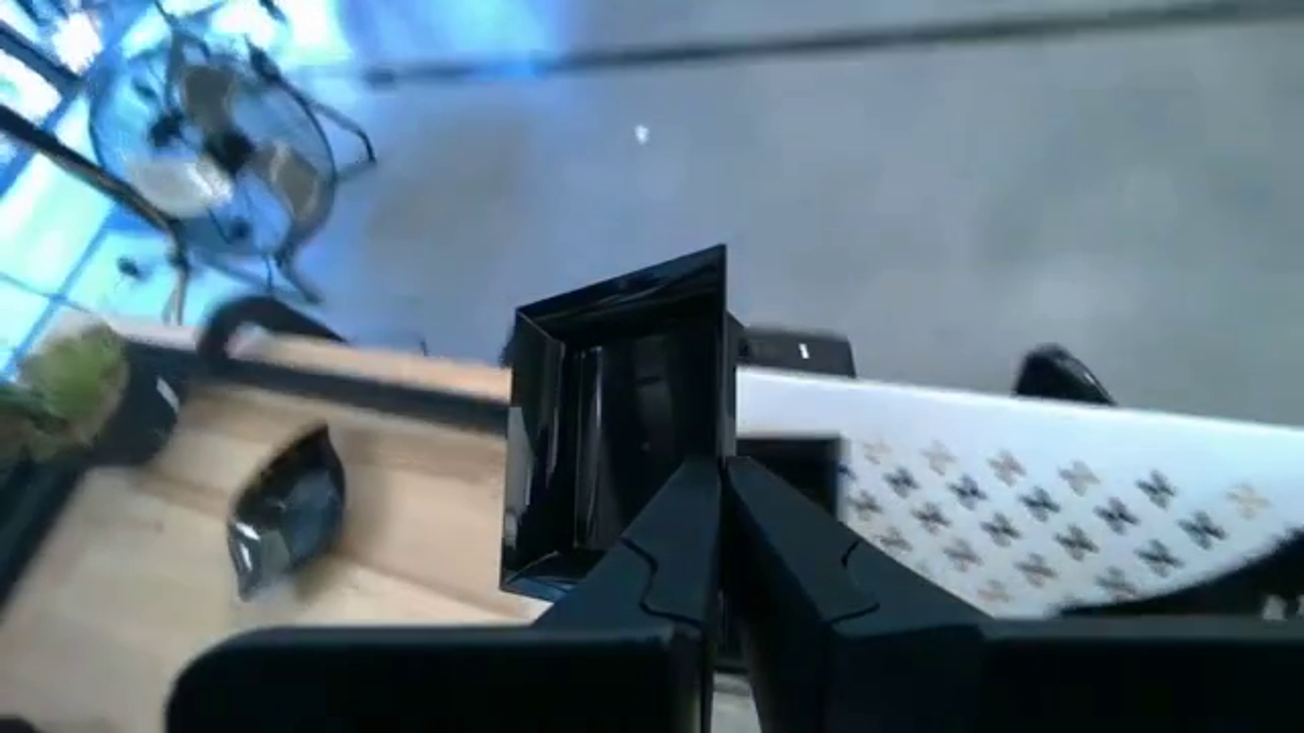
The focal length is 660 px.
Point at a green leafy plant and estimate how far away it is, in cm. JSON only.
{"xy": [62, 398], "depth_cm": 45.3}
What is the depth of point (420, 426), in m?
0.430
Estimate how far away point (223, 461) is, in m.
0.477
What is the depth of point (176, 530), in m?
0.463
